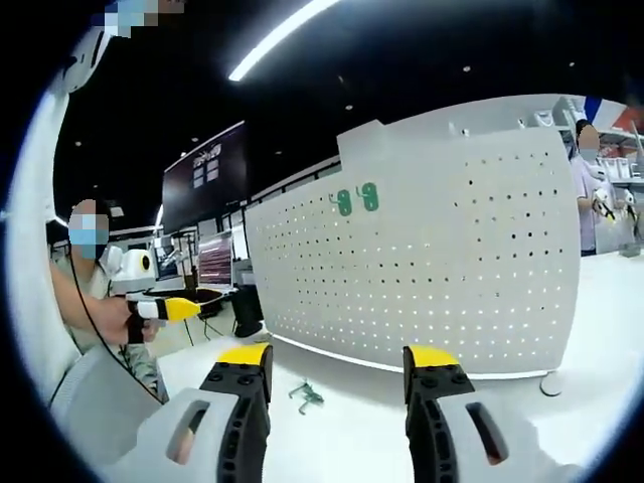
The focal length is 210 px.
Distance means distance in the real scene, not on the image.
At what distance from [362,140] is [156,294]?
3.103 m

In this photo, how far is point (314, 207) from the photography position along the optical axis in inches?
15.79

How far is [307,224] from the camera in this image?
419mm

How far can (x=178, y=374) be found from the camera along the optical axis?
1.104 feet

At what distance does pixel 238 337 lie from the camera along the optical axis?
0.571 metres

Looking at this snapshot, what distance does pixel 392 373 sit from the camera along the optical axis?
0.331 meters

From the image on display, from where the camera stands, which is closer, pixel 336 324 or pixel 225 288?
pixel 336 324

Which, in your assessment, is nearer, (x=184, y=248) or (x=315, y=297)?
(x=315, y=297)

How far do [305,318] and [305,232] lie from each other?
195mm

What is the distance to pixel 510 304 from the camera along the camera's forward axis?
21.2 centimetres

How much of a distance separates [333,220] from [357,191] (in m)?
0.072

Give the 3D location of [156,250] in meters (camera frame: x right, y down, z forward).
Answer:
(-4.171, 0.049, 3.698)

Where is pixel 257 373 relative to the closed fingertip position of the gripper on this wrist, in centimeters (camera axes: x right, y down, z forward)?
(-4.4, -0.3, -5.4)

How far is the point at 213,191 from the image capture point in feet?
2.357

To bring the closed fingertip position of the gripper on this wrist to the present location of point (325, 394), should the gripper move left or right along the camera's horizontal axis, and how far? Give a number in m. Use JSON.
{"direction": "left", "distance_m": 0.027}

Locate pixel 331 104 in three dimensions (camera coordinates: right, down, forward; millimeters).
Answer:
(-39, -1839, 2276)

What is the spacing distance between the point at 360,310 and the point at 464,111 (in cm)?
295.9

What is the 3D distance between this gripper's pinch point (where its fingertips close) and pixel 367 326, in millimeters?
256

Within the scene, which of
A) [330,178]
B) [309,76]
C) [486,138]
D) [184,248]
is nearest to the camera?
[486,138]

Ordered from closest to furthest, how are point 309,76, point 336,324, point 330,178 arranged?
point 330,178, point 336,324, point 309,76

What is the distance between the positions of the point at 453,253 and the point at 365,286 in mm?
156

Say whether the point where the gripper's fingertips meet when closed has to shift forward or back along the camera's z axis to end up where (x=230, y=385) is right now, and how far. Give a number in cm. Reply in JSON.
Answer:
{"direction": "back", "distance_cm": 6.9}

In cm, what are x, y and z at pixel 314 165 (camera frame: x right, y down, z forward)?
(-38.6, -158.2, 386.8)

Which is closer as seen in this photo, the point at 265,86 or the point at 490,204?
the point at 490,204

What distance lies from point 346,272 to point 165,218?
998 millimetres

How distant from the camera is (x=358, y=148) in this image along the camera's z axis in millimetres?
2849

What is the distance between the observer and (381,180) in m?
0.311
